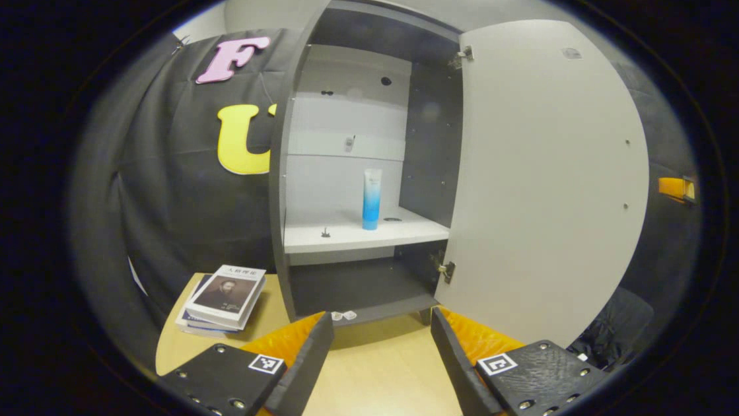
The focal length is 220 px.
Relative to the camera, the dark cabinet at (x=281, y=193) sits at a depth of 30.7 centimeters.
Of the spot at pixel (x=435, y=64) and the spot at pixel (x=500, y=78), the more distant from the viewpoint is the spot at pixel (x=435, y=64).
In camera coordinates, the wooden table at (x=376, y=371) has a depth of 35.1 centimeters.
